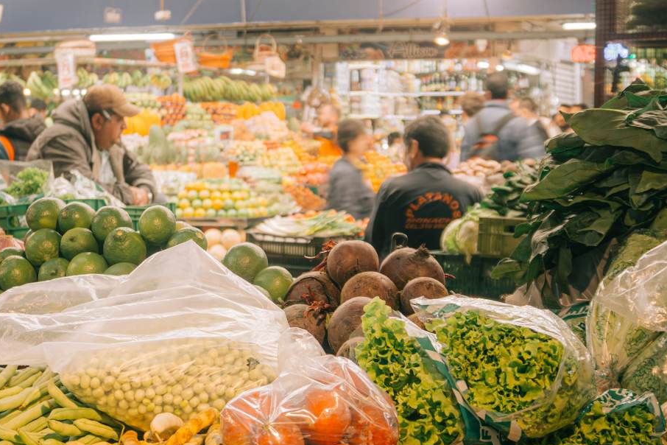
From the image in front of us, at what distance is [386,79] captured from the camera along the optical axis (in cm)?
1414

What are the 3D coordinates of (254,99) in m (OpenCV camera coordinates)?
(-1.23, -1.89, 13.66)

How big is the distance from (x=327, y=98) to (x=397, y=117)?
114 cm

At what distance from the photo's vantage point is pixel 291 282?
3.37 m

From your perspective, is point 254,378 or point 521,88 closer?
point 254,378

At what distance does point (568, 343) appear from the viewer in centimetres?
204

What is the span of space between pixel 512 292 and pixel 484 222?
39 centimetres

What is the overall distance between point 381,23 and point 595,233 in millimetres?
10931

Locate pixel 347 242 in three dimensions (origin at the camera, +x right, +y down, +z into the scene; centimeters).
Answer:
(5, 8, 339)

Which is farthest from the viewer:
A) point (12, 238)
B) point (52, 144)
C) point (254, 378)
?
point (52, 144)

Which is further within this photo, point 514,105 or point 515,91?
point 515,91

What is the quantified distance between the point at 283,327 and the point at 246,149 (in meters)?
7.78

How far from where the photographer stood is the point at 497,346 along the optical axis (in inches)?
78.9

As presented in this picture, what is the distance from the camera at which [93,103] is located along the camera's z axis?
20.7 ft

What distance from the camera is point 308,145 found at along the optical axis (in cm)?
1174

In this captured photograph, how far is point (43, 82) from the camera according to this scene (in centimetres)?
1308

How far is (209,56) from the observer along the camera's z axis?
1295 centimetres

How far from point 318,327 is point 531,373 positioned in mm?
1156

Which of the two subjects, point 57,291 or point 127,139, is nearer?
point 57,291

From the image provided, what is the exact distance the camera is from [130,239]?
11.2 feet

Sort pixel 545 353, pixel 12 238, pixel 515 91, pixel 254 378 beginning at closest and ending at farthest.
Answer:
pixel 545 353 → pixel 254 378 → pixel 12 238 → pixel 515 91

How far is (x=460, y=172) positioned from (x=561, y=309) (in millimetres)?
5179

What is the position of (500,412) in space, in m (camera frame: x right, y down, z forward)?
(0.36, 0.41, 1.98)
